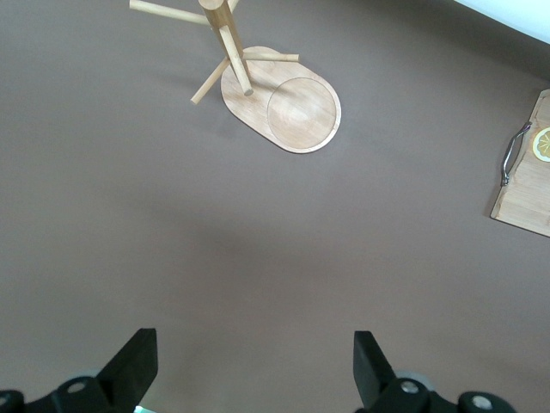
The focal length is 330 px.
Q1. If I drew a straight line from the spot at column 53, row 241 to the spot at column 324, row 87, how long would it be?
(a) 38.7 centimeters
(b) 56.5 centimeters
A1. b

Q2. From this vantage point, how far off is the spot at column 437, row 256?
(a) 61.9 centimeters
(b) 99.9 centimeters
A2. a

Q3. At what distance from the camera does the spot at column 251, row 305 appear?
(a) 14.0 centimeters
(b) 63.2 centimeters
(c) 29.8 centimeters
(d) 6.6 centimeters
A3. b

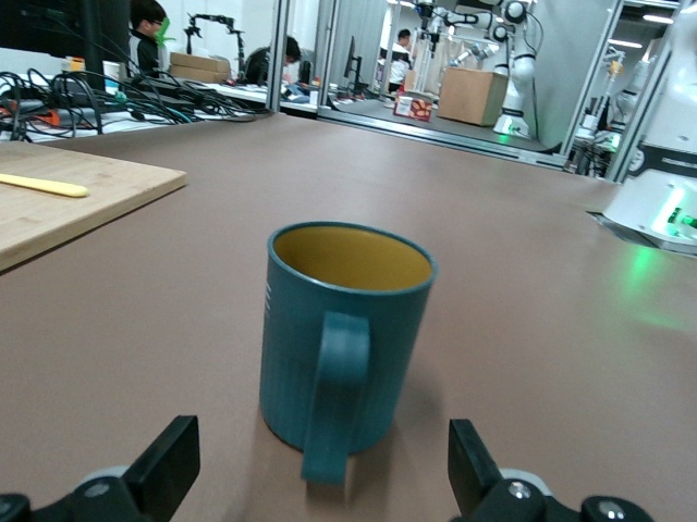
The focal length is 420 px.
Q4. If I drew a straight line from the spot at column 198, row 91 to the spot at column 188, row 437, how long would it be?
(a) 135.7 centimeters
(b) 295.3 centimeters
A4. a

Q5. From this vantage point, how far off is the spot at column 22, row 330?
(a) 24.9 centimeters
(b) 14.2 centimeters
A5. a

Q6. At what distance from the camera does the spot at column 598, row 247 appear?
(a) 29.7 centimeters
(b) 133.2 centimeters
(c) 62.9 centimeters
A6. c

